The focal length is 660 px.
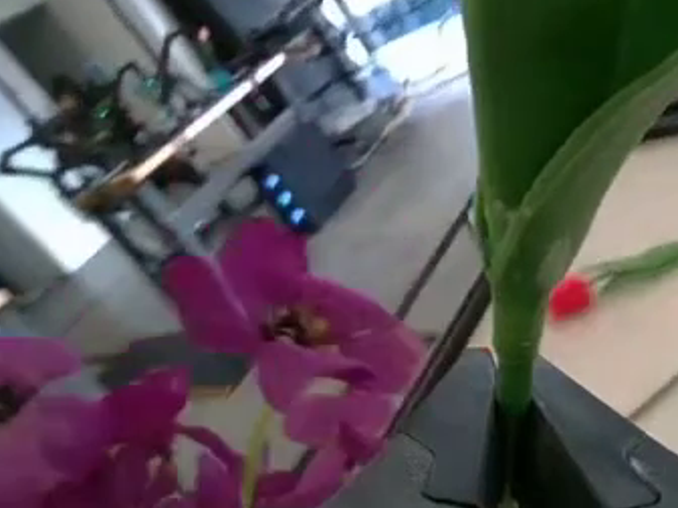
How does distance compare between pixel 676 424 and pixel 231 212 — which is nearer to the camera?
pixel 676 424

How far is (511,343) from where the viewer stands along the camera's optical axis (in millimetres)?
88

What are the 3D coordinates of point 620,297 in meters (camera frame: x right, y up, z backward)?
(0.252, -0.039, -0.556)

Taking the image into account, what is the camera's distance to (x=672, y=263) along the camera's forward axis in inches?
21.32

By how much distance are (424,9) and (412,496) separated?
5.174m

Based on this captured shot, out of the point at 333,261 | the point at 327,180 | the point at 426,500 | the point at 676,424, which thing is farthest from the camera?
the point at 327,180

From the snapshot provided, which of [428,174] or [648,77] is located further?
[428,174]

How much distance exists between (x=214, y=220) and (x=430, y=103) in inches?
72.87

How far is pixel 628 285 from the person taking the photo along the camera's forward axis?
560mm

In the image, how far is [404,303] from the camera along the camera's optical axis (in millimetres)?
2705

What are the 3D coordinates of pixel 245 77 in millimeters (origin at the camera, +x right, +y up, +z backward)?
(-547, 1065, -4114)

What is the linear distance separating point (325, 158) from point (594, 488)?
4184 mm

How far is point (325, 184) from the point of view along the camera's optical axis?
4.161 metres

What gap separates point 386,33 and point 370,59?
0.228 metres

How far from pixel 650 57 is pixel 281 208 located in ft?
13.211

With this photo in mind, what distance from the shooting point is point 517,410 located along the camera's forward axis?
86 millimetres

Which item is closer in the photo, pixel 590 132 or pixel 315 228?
pixel 590 132

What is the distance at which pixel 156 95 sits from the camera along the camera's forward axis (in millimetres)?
3957

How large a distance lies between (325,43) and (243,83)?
3.540ft

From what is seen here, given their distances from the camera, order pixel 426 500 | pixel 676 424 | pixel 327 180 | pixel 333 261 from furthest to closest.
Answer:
1. pixel 327 180
2. pixel 333 261
3. pixel 676 424
4. pixel 426 500

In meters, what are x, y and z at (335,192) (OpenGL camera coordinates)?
(-0.004, 0.386, -4.196)

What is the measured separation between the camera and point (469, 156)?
11.832 ft

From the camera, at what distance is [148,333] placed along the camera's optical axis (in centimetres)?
398.0
